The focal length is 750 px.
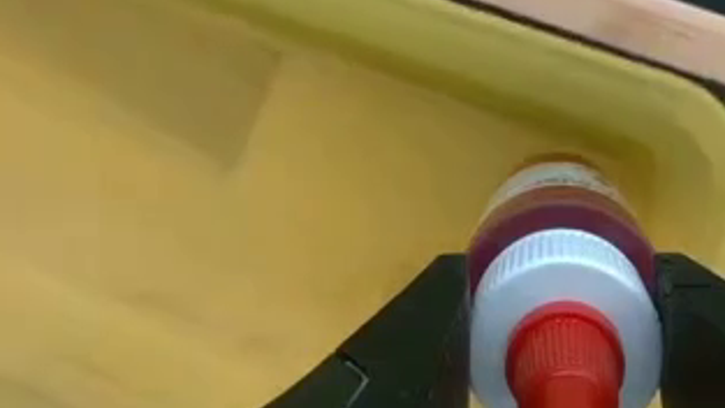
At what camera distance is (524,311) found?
0.097 metres

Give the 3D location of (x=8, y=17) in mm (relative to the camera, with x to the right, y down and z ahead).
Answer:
(-109, -59, 256)

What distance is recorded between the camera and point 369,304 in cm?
21.8

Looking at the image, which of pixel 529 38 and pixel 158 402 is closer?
pixel 529 38

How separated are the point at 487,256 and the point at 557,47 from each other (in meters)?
0.058

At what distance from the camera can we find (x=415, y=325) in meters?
0.083

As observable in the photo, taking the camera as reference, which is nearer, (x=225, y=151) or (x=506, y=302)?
(x=506, y=302)

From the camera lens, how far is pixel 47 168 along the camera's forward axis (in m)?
0.249

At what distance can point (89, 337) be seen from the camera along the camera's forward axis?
9.48 inches

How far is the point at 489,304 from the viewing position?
0.099 m

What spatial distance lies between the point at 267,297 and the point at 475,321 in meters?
0.133

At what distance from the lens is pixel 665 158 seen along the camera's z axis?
175 mm

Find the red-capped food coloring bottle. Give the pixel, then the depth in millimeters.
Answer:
(561, 318), 93 millimeters

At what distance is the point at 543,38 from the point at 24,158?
0.174 m

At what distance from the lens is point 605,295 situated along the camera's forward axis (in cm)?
9.4

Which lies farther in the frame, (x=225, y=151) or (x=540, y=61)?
(x=225, y=151)

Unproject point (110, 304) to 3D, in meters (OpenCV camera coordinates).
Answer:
(-0.072, 0.029, 0.240)

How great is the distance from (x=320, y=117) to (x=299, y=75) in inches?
0.56
